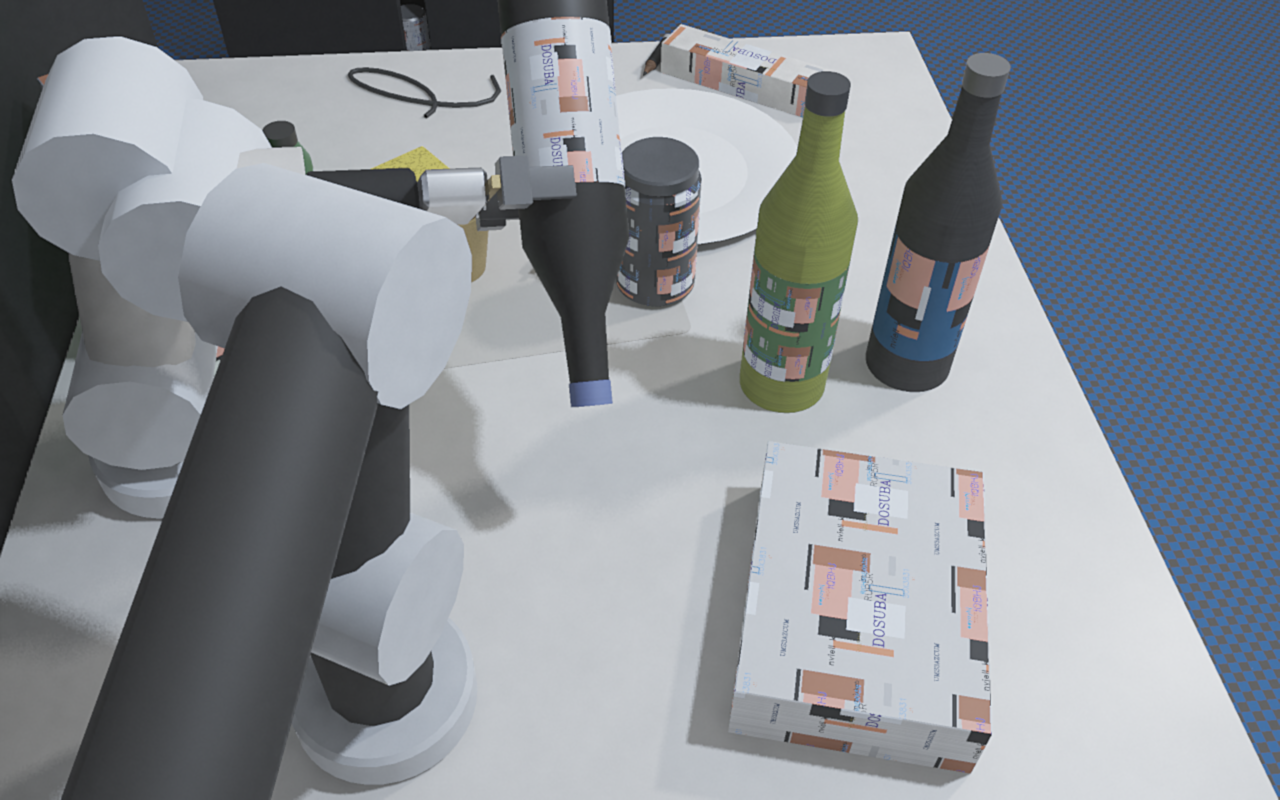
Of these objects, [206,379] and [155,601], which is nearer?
[155,601]

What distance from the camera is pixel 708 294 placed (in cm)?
108.1

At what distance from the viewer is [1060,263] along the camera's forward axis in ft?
7.367

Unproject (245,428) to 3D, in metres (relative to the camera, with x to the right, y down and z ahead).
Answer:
(-0.167, 0.012, 0.482)

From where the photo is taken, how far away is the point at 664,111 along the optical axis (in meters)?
1.263

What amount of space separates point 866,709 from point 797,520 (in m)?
0.152

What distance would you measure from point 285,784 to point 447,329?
365 mm

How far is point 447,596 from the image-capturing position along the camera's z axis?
0.700 meters

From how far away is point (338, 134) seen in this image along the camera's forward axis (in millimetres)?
1244

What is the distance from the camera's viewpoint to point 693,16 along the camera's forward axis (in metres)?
2.851

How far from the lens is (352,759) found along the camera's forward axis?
2.407 feet

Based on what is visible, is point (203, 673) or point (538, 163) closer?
point (203, 673)

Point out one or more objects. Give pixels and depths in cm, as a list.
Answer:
- box [737,69]: 127.8 cm

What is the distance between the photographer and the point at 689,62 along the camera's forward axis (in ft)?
4.278

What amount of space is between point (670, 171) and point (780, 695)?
17.88 inches

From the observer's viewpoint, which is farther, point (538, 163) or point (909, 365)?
point (909, 365)

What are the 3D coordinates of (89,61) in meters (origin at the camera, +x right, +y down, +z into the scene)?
(-0.338, -0.208, 0.702)

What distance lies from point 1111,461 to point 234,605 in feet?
2.459
